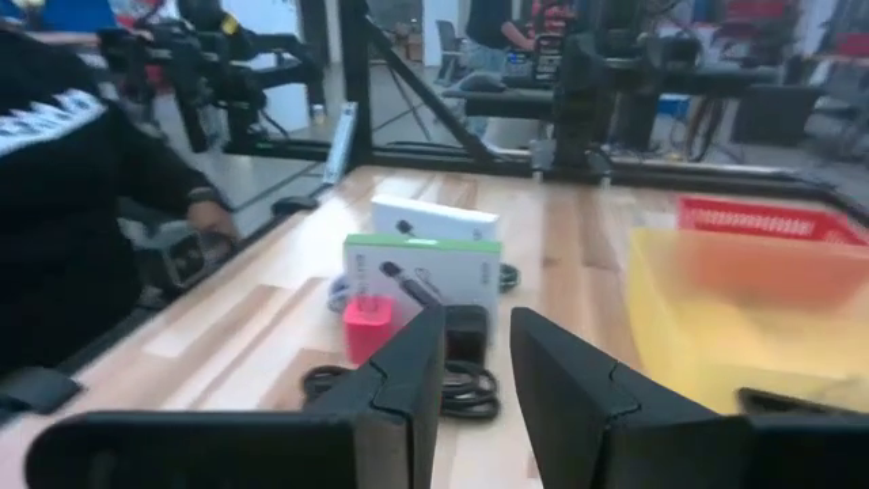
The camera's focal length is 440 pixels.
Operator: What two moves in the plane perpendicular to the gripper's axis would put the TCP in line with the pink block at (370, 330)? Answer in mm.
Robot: In the end effector's frame, pointing the fingers straight at the pink block at (370, 330) calls for a shift of 58 millimetres left and 110 millimetres down.
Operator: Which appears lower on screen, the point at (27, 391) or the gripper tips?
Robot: The point at (27, 391) is lower in the image.
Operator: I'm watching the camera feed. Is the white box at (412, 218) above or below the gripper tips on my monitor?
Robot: The white box at (412, 218) appears above the gripper tips in the camera image.
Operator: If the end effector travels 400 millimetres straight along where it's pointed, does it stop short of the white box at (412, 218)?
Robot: no
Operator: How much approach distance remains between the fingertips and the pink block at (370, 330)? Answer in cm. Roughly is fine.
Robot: Along where the gripper points, the separation between its tips and the pink block at (370, 330) is 18 centimetres.
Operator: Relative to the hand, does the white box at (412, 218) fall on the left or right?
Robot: In this image, the white box at (412, 218) sits on the gripper's left.
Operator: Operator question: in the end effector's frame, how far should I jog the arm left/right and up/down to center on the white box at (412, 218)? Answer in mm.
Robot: To center the white box at (412, 218) on the tool axis, the gripper moves 33 millimetres left and 57 millimetres down.
